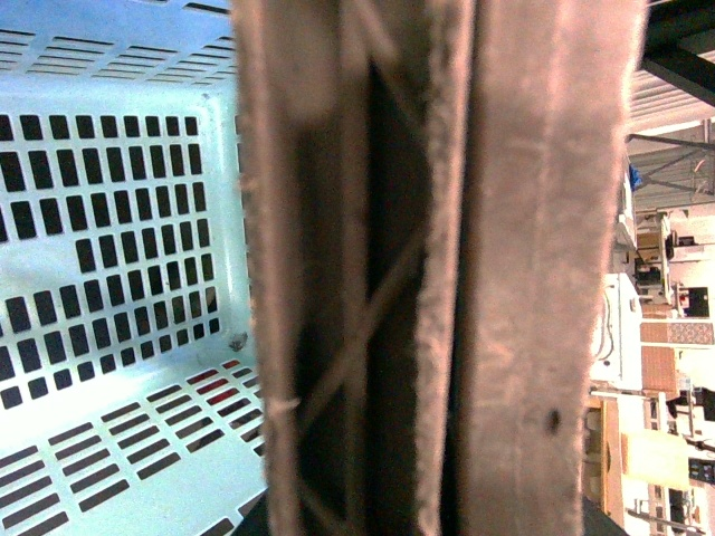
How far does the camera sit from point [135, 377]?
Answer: 5.4 inches
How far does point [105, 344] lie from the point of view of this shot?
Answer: 5.1 inches
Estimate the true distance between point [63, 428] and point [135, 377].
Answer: 0.9 inches
